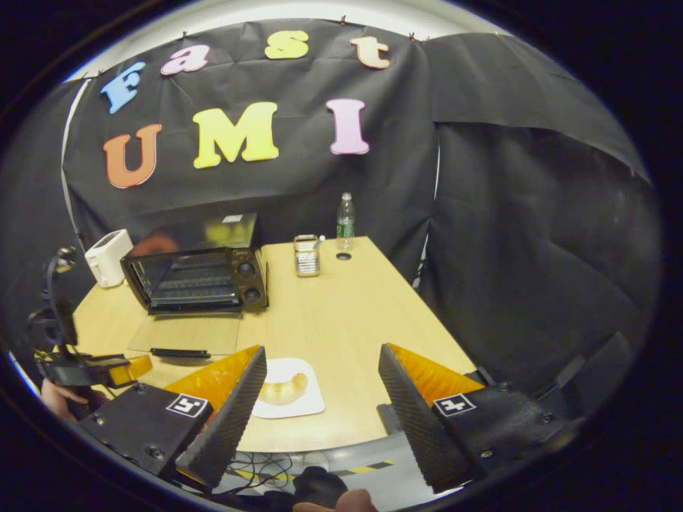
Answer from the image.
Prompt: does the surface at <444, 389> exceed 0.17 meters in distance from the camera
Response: no

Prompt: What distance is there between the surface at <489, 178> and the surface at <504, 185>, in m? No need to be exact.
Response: I get 0.08 meters.

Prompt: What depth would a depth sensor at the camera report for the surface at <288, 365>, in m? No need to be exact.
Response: Depth: 0.37 meters.

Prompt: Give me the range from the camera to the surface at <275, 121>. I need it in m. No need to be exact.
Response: Its depth is about 0.75 meters.

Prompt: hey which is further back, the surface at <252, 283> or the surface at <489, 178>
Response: Farther: the surface at <489, 178>

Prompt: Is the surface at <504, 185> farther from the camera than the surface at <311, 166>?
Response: no

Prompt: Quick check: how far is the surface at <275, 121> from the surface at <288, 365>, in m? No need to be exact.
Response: Best guess: 0.95 meters.

